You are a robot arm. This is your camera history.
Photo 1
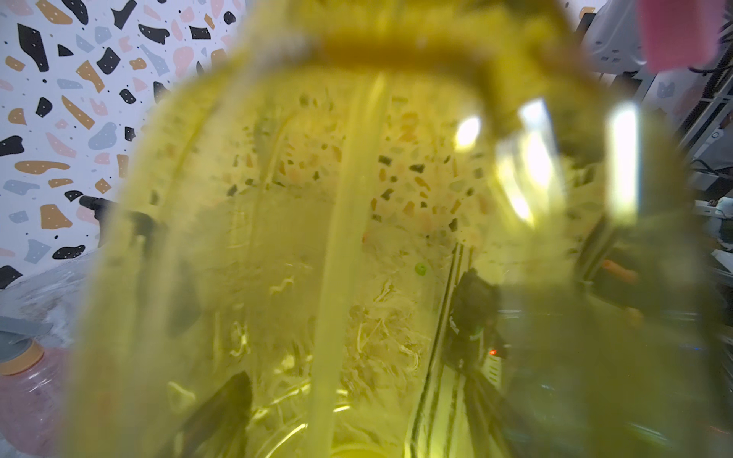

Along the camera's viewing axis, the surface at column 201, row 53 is 63.6 centimeters out.
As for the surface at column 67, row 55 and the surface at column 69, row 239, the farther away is the surface at column 69, row 239.
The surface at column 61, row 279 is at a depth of 46.2 centimeters.
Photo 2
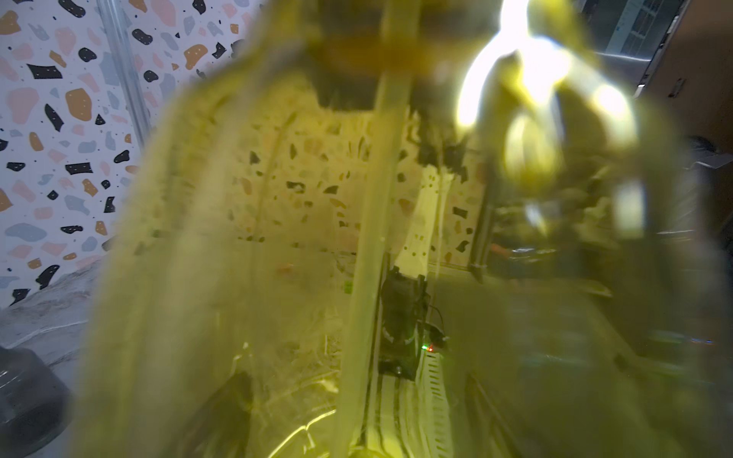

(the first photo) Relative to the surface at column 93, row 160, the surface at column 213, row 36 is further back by 12.6 centimeters.
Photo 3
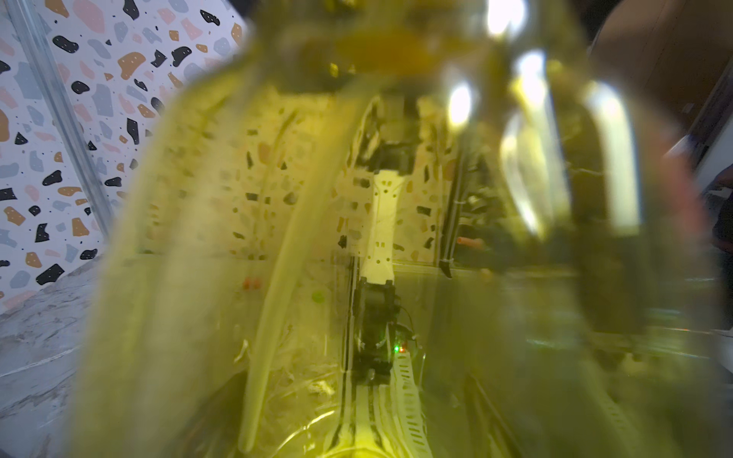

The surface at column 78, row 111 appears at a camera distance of 62.4 centimeters.
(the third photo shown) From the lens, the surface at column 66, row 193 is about 64.8 centimeters away.
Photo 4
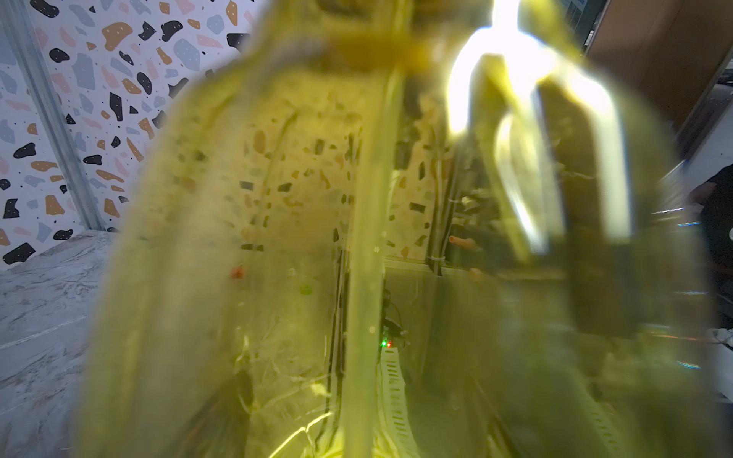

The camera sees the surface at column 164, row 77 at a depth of 60.5 centimeters.
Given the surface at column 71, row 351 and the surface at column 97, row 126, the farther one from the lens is the surface at column 97, row 126.
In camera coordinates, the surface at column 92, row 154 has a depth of 66.8 centimeters.
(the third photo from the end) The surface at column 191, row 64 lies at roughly 66.1 centimeters from the camera.
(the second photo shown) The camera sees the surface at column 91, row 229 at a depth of 64.6 centimeters.
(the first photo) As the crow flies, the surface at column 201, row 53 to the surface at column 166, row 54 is 8.7 centimeters.
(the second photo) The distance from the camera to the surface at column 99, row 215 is 65.8 centimeters.
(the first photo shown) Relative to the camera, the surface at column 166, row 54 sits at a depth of 57.2 centimeters.
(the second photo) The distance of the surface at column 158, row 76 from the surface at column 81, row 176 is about 30.1 centimeters.
